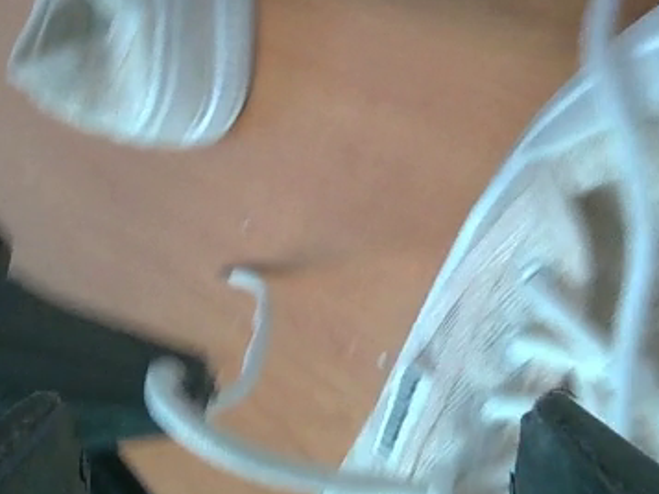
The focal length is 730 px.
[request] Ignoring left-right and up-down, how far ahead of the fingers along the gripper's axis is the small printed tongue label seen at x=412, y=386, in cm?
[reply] approx. 6.8 centimeters
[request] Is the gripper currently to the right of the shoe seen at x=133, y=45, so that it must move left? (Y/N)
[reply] Y
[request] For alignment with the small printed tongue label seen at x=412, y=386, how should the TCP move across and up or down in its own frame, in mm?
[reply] right 28 millimeters, down 54 millimeters
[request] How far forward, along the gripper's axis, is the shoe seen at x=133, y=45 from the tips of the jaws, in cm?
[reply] approx. 20.8 centimeters
